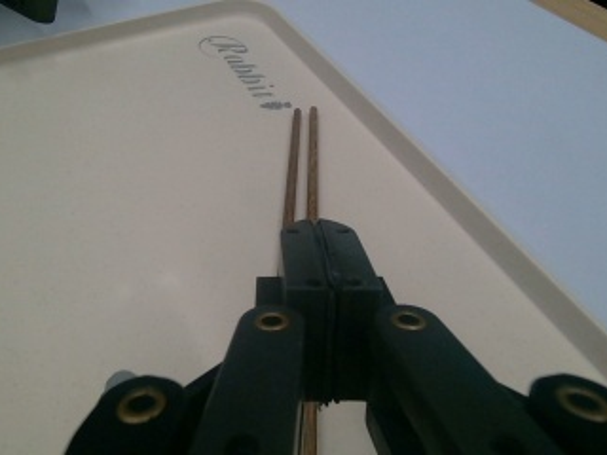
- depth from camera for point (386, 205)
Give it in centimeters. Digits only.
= 22
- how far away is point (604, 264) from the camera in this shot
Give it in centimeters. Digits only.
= 21
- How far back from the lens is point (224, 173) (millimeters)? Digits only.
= 225
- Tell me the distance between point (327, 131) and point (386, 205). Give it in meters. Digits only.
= 0.06
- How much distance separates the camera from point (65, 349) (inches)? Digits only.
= 6
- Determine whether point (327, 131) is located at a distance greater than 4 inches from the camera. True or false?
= true
